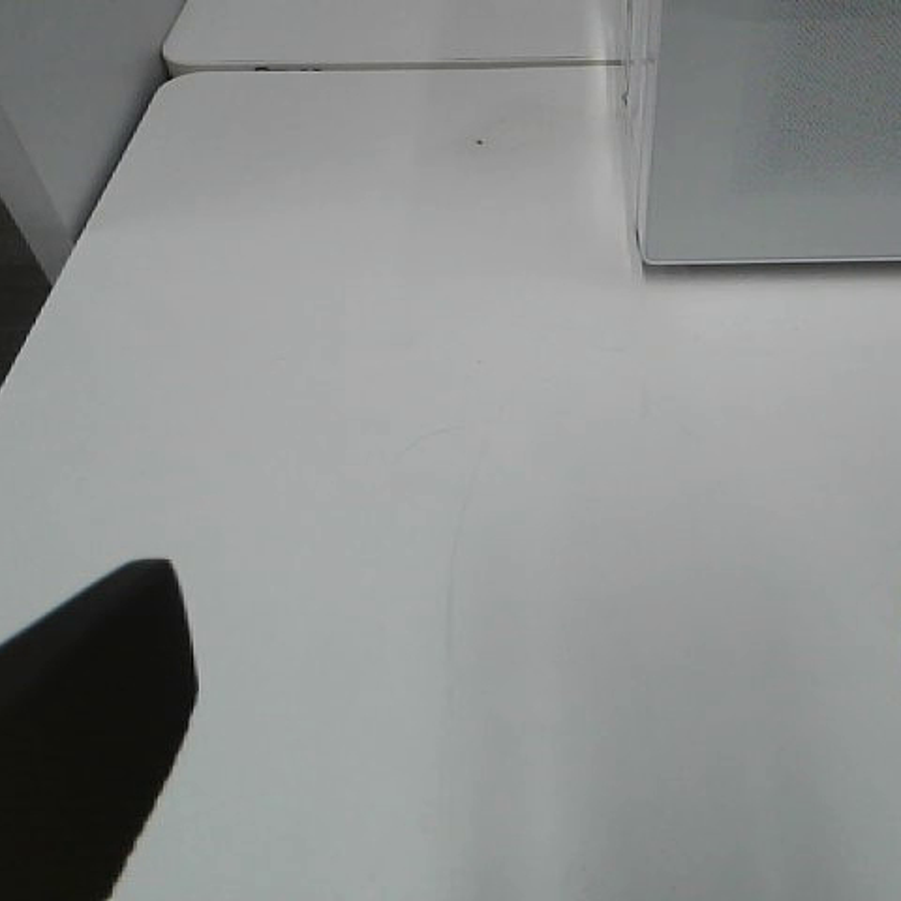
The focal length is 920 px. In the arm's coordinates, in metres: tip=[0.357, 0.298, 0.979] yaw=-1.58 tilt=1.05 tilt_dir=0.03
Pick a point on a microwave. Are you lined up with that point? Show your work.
Microwave: at (804, 130)
Going straight down, the gripper lands: below the picture
Gap right in the picture ≈ 0.120 m
Gap up in the picture ≈ 0.351 m
Picture right, in the arm's axes = (cos(yaw), sin(yaw)) = (cos(-1.58), sin(-1.58)) = (-0.009, -1.000)
Picture up, in the arm's axes = (-sin(yaw), cos(yaw)) = (1.000, -0.009)
Move = gap right × picture right + gap up × picture up = 0.120 × (-0.009, -1.000) + 0.351 × (1.000, -0.009) = (0.350, -0.123) m
Goal = tip + move = (0.357, 0.298) + (0.350, -0.123) = (0.707, 0.175) m
Distance to move = √(0.350² + (-0.123)²) = 0.371 m
Lined up (within 0.02 m)? 0.371 ≥ 0.02, so no
